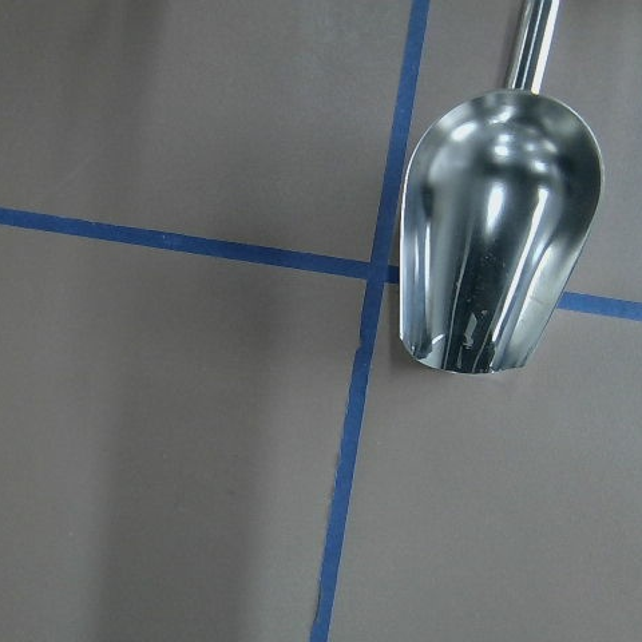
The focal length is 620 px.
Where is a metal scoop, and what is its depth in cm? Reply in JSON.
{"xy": [498, 240], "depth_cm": 32.3}
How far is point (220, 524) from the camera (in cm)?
35.7
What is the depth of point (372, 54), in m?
0.360
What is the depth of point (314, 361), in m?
0.356
